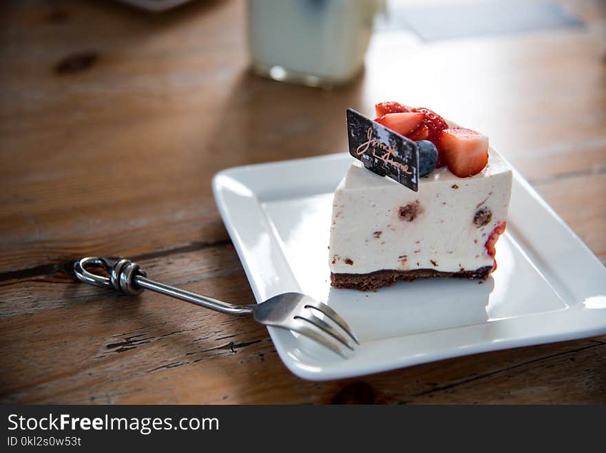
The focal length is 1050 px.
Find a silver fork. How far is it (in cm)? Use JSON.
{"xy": [262, 312], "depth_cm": 46.3}
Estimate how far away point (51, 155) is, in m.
0.616
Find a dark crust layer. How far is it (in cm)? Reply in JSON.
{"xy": [398, 276], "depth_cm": 51.0}
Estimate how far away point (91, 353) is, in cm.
46.7
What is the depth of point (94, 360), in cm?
46.3
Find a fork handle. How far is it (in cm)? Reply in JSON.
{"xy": [140, 281], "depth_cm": 48.8}
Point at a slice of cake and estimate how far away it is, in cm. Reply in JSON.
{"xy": [421, 216], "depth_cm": 49.4}
